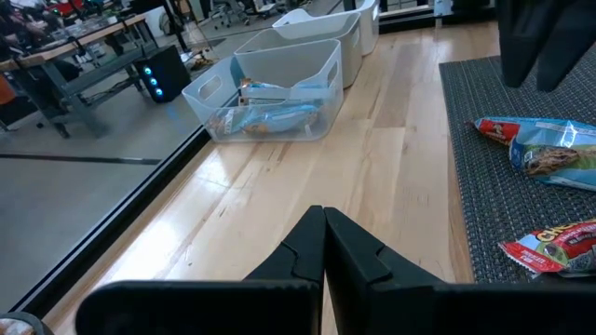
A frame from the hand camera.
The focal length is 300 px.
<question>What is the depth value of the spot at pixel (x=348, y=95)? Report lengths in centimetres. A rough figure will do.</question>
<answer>44 cm</answer>
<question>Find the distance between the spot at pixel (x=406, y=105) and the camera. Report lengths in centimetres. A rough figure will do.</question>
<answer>38 cm</answer>
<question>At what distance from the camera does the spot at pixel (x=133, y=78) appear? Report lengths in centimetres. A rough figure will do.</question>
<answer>329 cm</answer>
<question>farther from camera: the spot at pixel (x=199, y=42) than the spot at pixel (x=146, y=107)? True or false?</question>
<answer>true</answer>
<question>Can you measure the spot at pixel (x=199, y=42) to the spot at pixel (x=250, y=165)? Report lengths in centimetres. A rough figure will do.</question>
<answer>377 cm</answer>
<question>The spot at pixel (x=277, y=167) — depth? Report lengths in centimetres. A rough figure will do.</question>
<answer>34 cm</answer>
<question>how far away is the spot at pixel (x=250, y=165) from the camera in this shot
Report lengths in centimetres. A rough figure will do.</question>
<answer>36 cm</answer>
